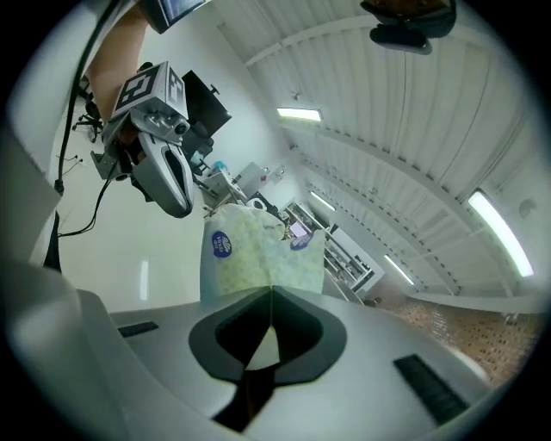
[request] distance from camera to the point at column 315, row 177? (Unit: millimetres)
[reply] Roughly 3818 mm from the viewpoint.
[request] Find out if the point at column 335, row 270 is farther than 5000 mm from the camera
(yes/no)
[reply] no
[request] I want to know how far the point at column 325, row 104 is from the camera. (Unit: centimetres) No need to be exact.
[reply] That's 156 cm.
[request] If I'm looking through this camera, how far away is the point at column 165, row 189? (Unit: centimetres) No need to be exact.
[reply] I'd estimate 11 cm.
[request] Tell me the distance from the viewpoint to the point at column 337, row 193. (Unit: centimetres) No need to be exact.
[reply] Somewhere near 348 cm.
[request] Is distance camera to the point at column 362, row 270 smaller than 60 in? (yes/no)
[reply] no
